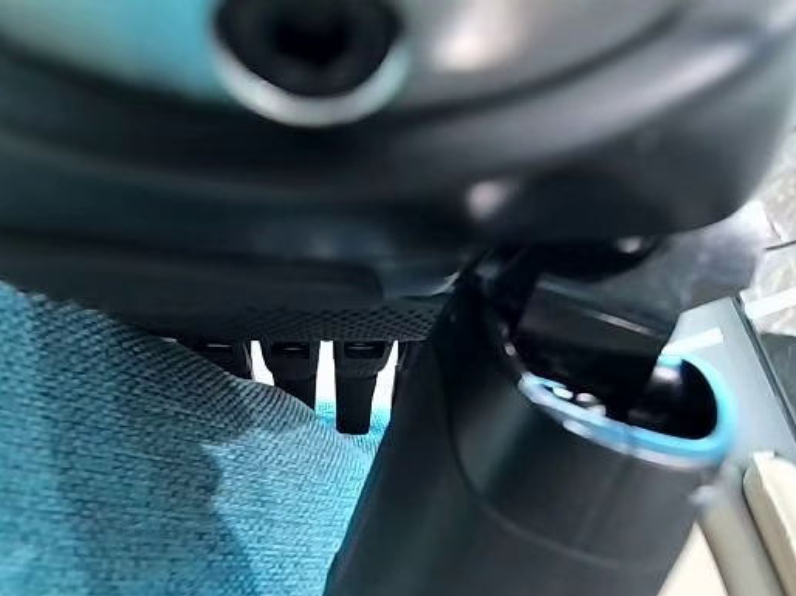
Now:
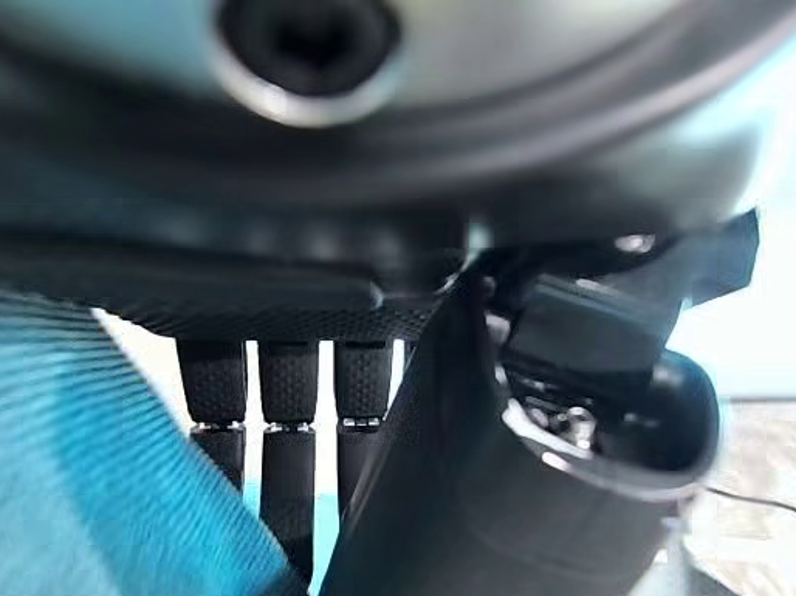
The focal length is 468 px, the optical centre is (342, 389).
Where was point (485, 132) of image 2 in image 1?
moved
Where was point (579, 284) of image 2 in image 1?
moved
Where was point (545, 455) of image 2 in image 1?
moved
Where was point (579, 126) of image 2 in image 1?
moved
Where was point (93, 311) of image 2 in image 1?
on the gripper
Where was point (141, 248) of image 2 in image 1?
on the gripper
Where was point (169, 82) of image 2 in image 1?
on the gripper
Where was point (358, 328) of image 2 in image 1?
on the gripper
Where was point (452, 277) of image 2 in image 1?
on the gripper
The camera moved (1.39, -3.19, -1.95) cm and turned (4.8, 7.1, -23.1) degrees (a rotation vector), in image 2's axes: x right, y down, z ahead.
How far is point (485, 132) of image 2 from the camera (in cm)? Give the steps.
In image 1: it moved, so can't triangulate
Depth ≈ 4.6 cm
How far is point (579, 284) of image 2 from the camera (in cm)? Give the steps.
In image 1: it moved, so can't triangulate
Depth ≈ 6.0 cm
